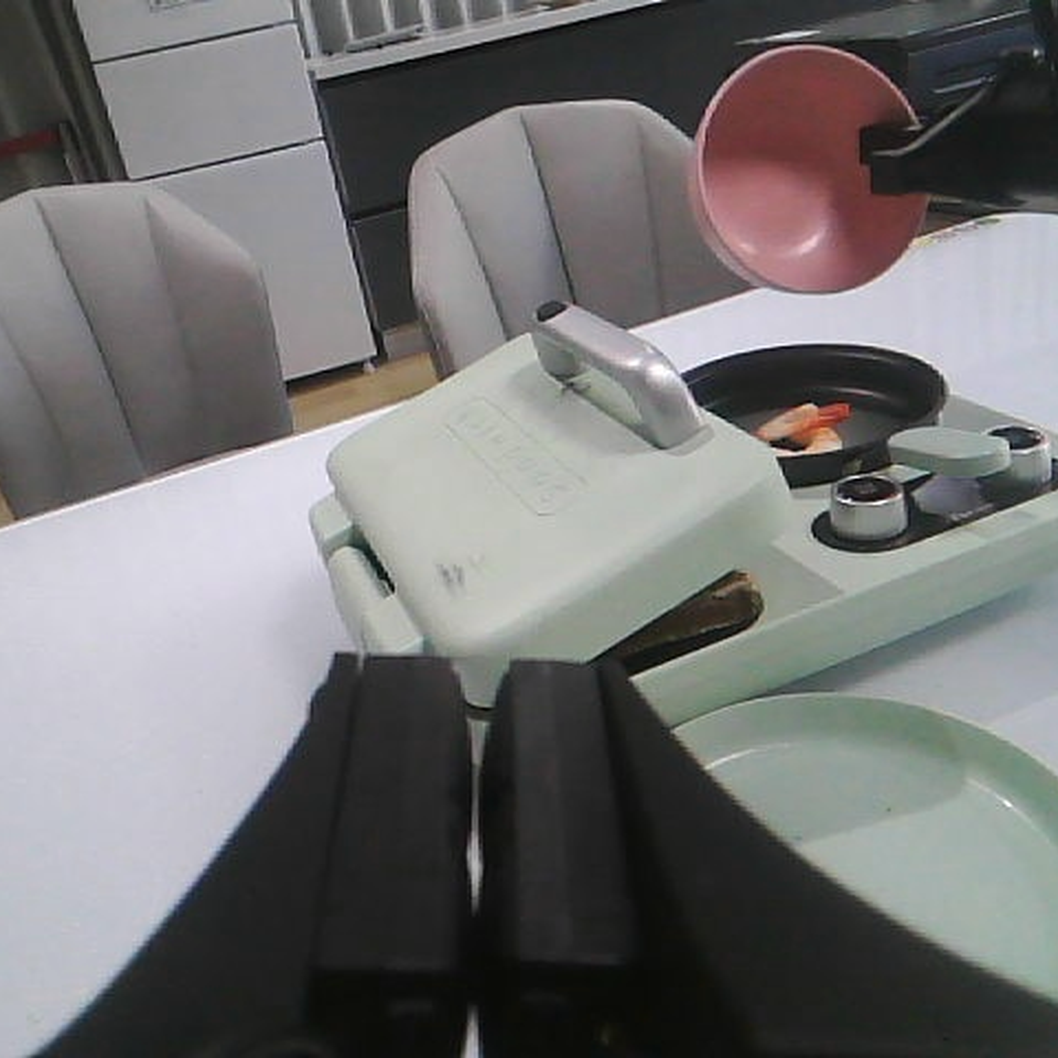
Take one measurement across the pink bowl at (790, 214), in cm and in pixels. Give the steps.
Actual span ~ 12.8 cm
Opposite edges: (784, 47), (823, 291)
Span in pixels = sqrt((823 - 784)**2 + (291 - 47)**2) = 247 px
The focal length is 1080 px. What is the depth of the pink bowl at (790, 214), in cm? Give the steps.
Depth = focal length * actual span / span in pixels = 1080 * 12.8 / 247 = 56.0 cm
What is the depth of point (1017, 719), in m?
0.47
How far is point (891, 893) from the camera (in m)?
0.39
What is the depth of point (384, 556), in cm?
51.5
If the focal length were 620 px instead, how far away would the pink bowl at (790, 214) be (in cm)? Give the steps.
Depth = focal length * actual span / span in pixels = 620 * 12.8 / 247 = 32.1 cm
